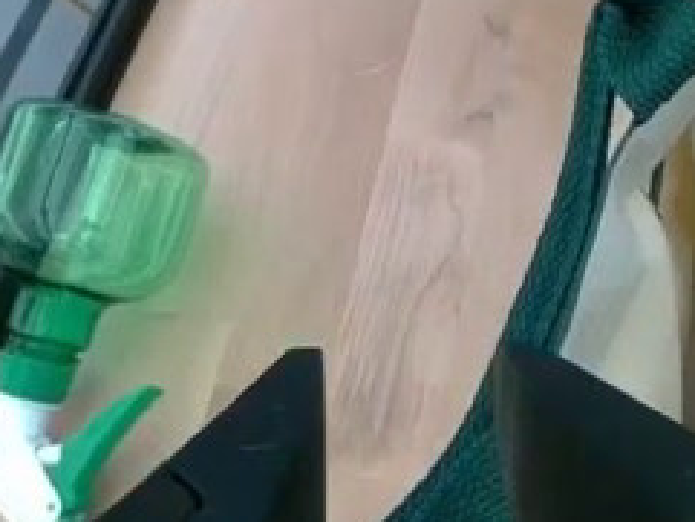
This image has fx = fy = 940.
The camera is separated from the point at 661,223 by 21.6 centimetres.
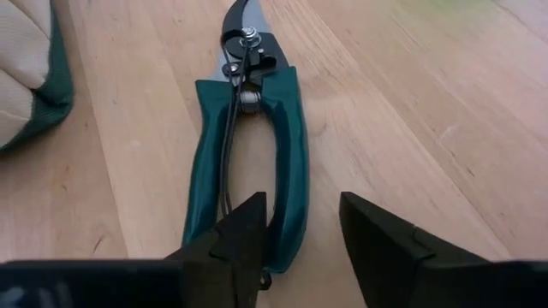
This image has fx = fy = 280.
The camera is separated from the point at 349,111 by 14.0 centimetres.
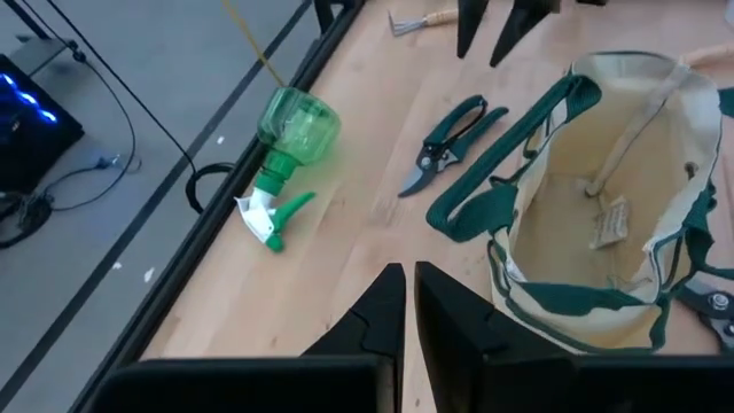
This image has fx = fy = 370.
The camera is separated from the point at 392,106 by 49.1 centimetres.
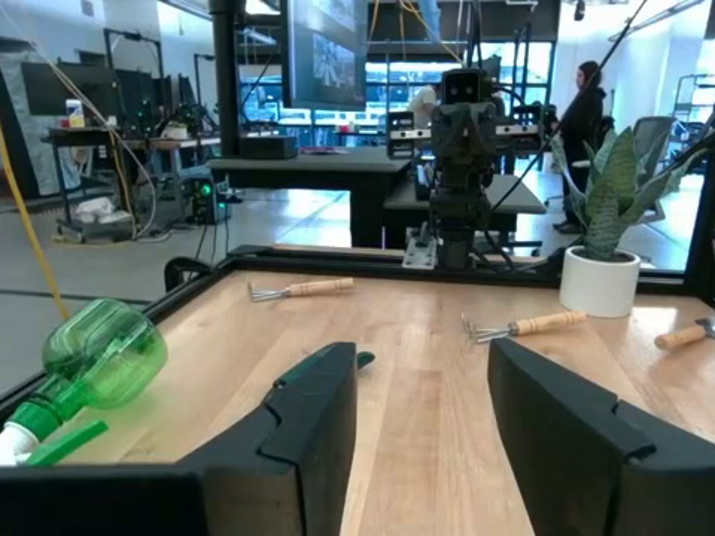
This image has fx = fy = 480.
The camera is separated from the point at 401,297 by 69.3 centimetres.
